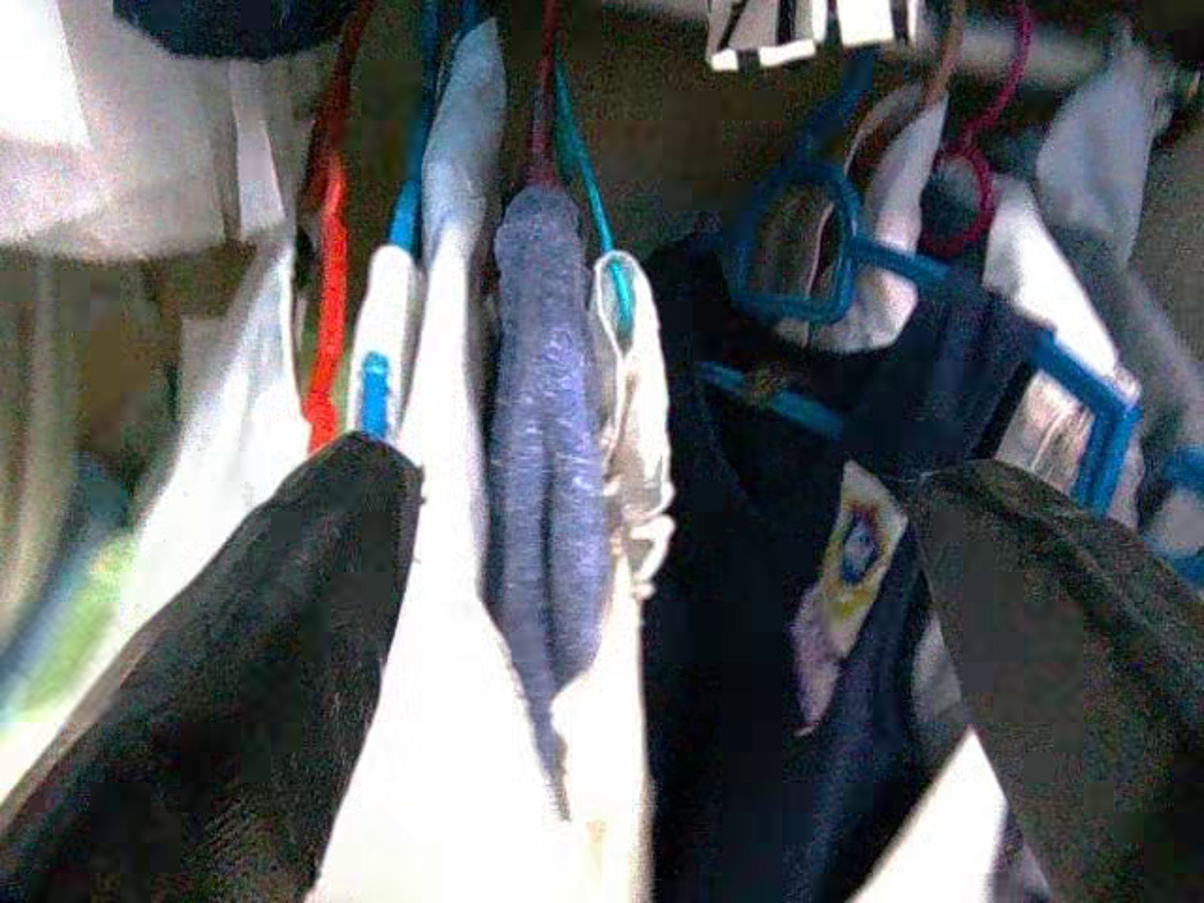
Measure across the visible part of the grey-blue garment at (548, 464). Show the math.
Real size ≈ 16.6 cm
Opposite edges: (544, 768), (553, 177)
Apparent size = √((553 − 544)² + (768 − 177)²) = 591 px
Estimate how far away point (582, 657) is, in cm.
19.3
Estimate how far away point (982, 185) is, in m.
0.311
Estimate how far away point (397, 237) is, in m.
0.240
